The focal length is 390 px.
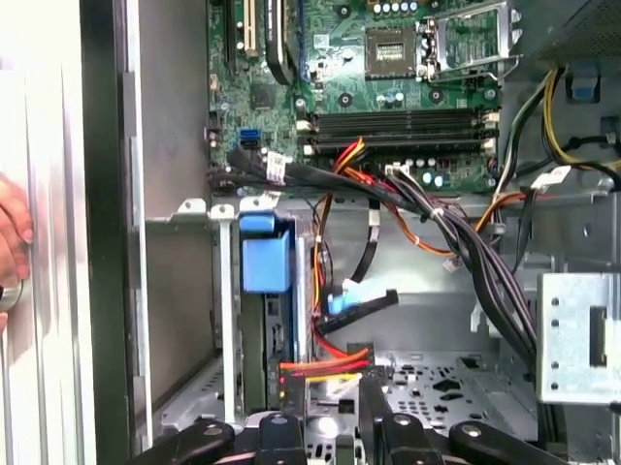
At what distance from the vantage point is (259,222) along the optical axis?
0.624 feet

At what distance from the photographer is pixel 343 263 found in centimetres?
34.3

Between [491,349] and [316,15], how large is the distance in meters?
0.323

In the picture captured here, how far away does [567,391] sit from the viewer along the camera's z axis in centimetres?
17.8

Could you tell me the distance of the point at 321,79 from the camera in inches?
12.79

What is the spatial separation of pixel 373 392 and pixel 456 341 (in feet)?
0.767

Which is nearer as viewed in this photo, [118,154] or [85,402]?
[118,154]

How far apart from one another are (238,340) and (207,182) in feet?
0.568

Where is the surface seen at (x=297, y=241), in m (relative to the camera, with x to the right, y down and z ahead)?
(-0.006, 0.003, 0.203)

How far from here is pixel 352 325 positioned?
1.133 feet

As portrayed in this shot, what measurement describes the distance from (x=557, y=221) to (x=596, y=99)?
0.529 feet

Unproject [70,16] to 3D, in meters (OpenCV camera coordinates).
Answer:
(-0.229, -0.212, 0.366)

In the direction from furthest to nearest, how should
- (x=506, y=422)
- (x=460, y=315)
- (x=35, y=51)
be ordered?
(x=35, y=51) → (x=460, y=315) → (x=506, y=422)

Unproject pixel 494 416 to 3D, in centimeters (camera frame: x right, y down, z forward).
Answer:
(11.5, 11.2, 23.7)

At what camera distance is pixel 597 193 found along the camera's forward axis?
183 millimetres

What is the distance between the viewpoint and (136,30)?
18.6 centimetres

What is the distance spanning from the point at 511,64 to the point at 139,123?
0.268 metres

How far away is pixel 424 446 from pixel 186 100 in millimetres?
282

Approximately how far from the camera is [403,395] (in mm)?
280

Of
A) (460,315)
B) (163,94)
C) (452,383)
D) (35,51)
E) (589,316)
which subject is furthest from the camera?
(35,51)

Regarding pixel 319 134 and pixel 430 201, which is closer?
pixel 430 201

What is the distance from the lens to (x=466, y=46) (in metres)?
0.309

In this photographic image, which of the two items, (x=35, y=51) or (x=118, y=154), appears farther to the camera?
(x=35, y=51)
